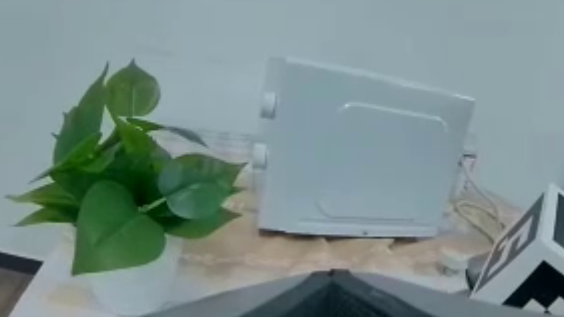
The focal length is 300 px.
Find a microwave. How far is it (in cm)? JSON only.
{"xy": [364, 151], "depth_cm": 41.2}
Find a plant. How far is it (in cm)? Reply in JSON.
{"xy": [129, 183], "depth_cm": 21.1}
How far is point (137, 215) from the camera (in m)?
0.185
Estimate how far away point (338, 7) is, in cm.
106.3
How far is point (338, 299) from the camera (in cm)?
9.7
